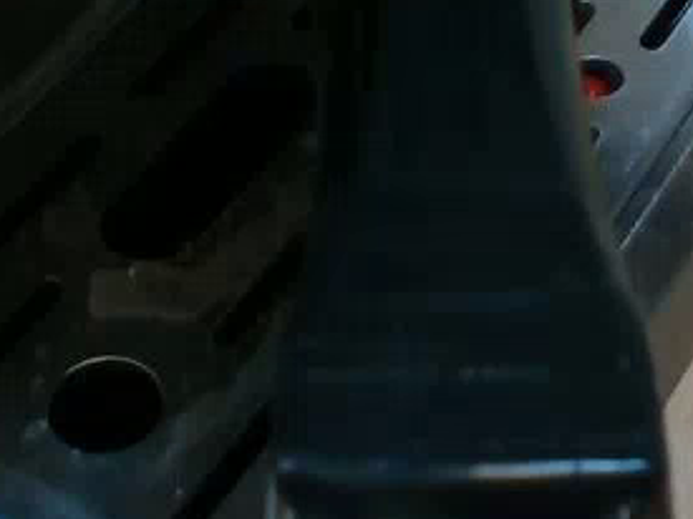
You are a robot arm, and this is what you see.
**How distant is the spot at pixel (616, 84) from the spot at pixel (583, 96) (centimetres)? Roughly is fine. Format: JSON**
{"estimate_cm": 18}

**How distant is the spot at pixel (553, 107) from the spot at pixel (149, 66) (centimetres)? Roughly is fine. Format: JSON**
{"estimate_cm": 19}

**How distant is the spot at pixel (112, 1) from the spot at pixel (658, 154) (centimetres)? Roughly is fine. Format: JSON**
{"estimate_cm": 11}

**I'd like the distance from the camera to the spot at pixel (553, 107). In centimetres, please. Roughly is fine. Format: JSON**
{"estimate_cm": 12}

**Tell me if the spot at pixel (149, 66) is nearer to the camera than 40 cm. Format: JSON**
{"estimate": true}

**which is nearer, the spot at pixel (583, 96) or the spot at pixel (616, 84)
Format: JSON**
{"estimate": "spot at pixel (583, 96)"}

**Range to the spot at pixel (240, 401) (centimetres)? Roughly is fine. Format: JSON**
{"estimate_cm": 25}

